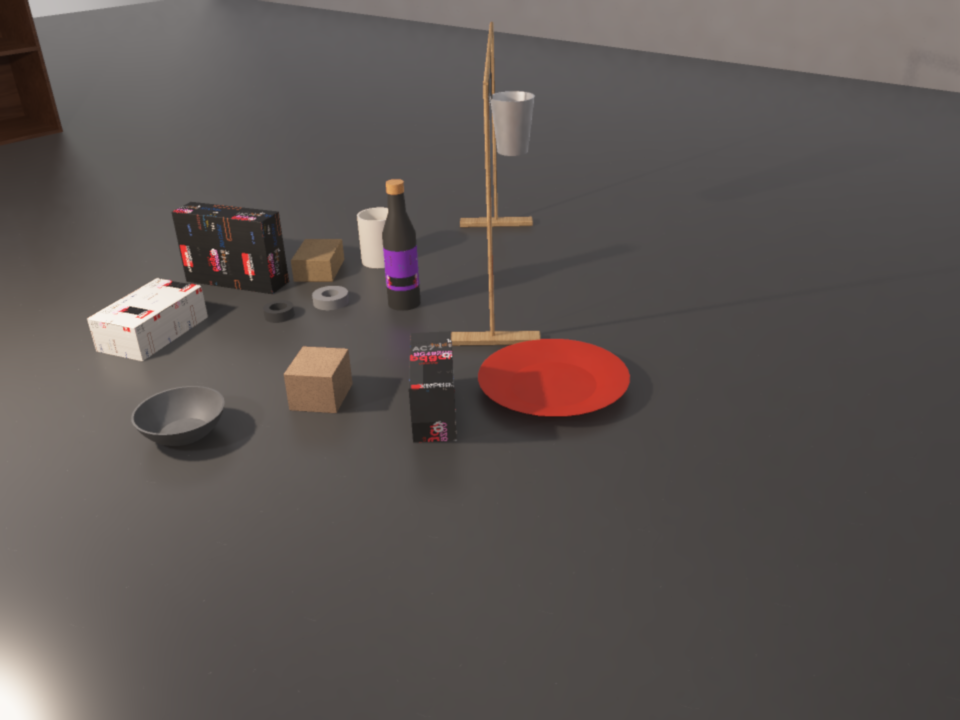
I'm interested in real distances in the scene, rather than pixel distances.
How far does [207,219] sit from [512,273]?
58.6 cm

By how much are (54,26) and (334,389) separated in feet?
14.470

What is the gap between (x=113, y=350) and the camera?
1473 mm

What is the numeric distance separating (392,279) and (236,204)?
0.744 metres

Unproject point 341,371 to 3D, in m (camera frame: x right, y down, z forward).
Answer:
(-0.207, 0.017, 1.313)

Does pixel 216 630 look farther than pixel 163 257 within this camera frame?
No

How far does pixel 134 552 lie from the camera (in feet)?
3.440

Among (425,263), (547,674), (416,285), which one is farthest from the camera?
(425,263)

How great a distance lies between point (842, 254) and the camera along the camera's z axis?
175.0 centimetres

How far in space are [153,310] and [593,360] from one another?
740mm

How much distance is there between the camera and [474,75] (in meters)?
3.313

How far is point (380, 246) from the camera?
68.51 inches

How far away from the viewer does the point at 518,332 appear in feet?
4.853

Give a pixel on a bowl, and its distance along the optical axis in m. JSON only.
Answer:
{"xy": [179, 415], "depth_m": 1.293}

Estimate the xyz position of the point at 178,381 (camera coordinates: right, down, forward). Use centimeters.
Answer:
(-48.0, 3.4, 139.6)

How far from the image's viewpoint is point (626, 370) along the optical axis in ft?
4.408

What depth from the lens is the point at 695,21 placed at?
341.5cm

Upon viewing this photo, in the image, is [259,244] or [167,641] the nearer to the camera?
[167,641]
